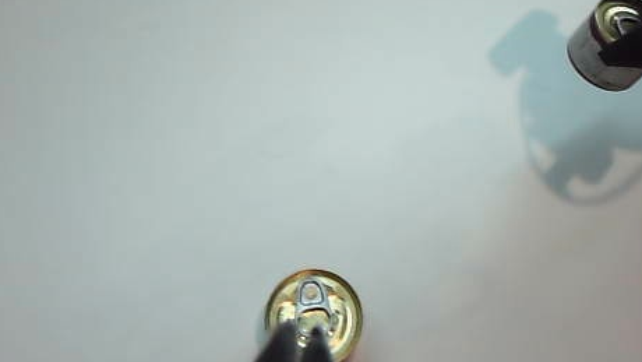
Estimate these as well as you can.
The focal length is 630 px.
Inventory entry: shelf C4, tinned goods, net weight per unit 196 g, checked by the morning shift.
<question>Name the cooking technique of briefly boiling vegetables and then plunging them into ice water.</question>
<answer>blanching</answer>
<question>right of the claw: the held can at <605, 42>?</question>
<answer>Yes</answer>
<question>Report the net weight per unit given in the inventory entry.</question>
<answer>The net weight per unit is 196 g.</answer>
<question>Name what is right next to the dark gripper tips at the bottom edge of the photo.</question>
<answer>A can with a gold-coloured top is next to the gripper tips.</answer>
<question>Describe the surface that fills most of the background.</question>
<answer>It is a plain, smooth, whitish surface with a shadow at the upper right.</answer>
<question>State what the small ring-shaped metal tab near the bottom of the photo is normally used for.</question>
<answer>opening the can</answer>
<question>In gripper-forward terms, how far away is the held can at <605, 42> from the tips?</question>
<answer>30.3 cm</answer>
